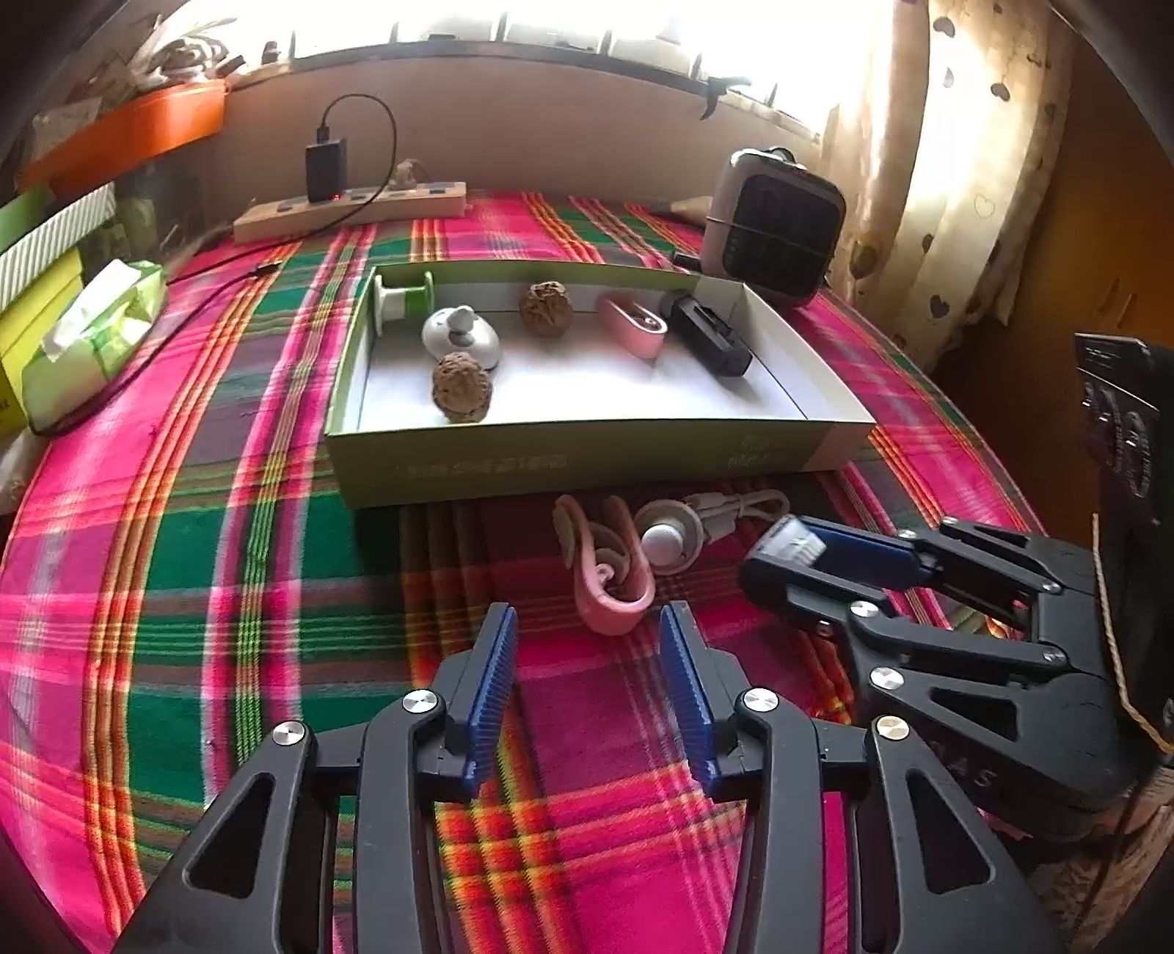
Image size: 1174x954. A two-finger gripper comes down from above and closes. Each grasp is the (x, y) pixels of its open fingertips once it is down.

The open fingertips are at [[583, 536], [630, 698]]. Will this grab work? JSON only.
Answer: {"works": false, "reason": "finger_hits_object"}

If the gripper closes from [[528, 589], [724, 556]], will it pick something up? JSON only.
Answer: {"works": false, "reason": "blocked"}

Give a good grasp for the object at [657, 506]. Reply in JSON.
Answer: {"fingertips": [[532, 585], [712, 544]]}

